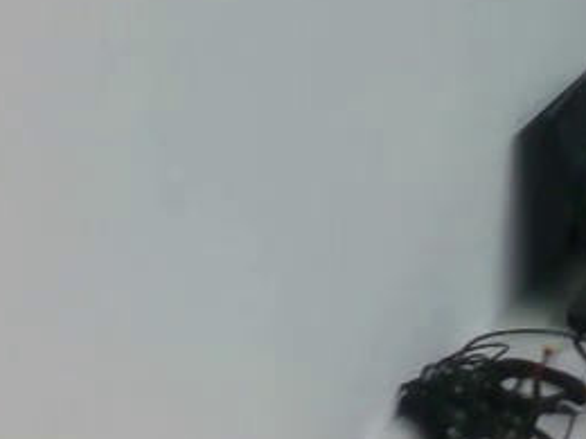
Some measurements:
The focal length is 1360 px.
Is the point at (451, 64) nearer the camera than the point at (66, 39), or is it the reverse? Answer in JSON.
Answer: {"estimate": "point at (66, 39)"}
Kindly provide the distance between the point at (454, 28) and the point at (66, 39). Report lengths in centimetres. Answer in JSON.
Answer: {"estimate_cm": 45.7}
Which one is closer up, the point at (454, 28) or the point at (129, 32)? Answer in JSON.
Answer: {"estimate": "point at (129, 32)"}
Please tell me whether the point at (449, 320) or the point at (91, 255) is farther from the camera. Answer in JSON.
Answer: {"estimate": "point at (449, 320)"}
